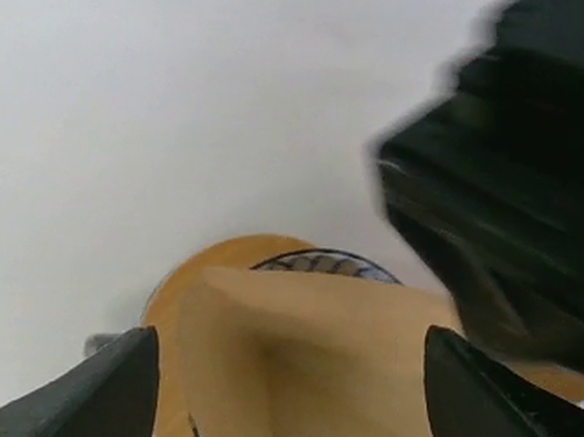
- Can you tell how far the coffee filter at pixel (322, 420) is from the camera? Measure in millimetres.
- 239 mm
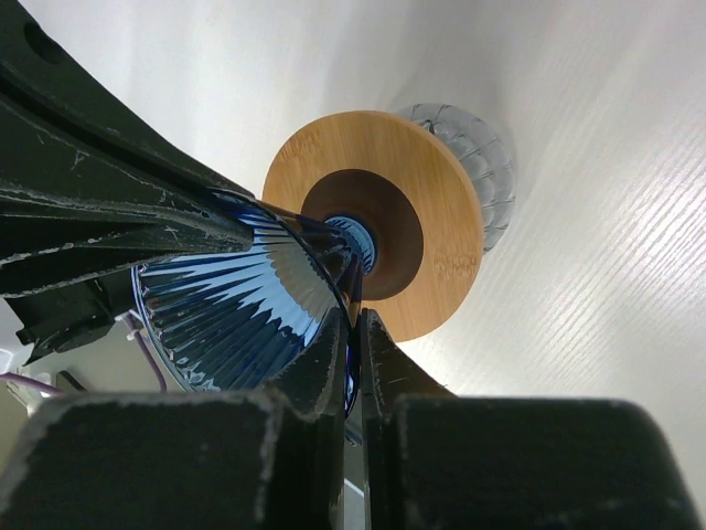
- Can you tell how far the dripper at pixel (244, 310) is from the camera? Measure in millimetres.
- 191 mm
